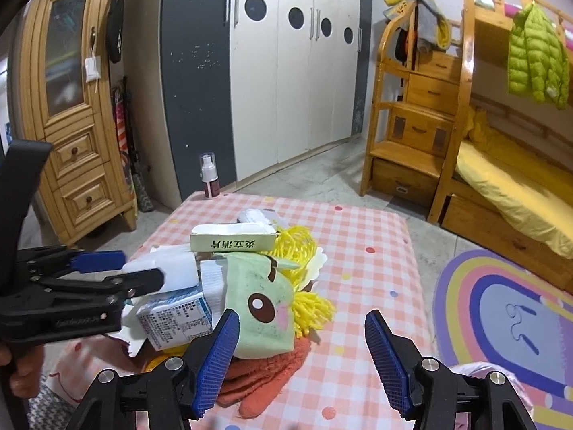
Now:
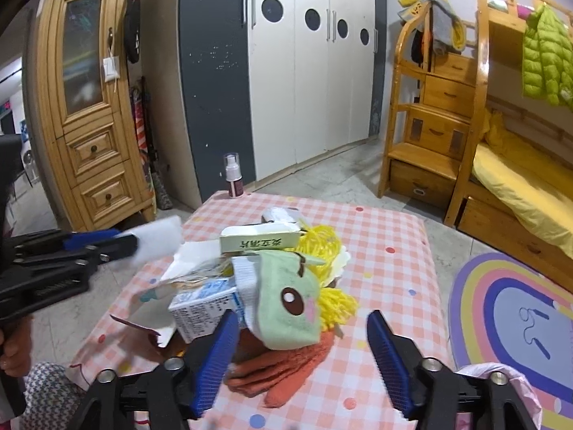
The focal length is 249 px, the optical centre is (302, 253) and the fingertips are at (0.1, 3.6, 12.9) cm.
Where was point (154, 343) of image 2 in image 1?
[126, 352]
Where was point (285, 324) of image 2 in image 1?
[254, 332]
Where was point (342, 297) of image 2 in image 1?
[318, 301]
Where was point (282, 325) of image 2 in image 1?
[250, 333]
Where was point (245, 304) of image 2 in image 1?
[212, 310]
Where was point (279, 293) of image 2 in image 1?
[246, 299]
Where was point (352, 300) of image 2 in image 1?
[329, 304]
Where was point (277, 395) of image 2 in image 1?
[251, 406]
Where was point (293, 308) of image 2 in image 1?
[262, 315]
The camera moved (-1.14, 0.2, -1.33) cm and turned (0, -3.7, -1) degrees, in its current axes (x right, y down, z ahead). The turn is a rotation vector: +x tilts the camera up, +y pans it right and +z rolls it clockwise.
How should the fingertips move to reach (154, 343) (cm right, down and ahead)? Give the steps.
In image 1: (126, 352)
Lens distortion: too large to triangulate
Depth ~ 22.1 cm
Right of the camera ~ -15.9 cm
Down from the camera ~ 9.7 cm
From the fingertips = (right, down, depth) - fingertips = (-15.9, 9.7, 22.1) - (0.1, 3.6, 12.9) = (-16.0, 6.1, 9.2) cm
Would the fingertips close on that exact spot? no
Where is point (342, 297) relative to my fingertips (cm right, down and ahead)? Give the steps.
In image 1: (318, 301)
Lens distortion: small
With the camera's turn undone = (318, 301) rotated by (0, 3.7, 1) degrees = (333, 302)
Disparity in x = 333 - 342 = -9 px, too small to triangulate
Depth ~ 25.1 cm
Right of the camera ~ 4.2 cm
Down from the camera ~ 4.5 cm
From the fingertips = (right, down, depth) - fingertips = (4.2, 4.5, 25.1) - (0.1, 3.6, 12.9) = (4.1, 0.9, 12.2) cm
Would the fingertips close on that exact spot? no
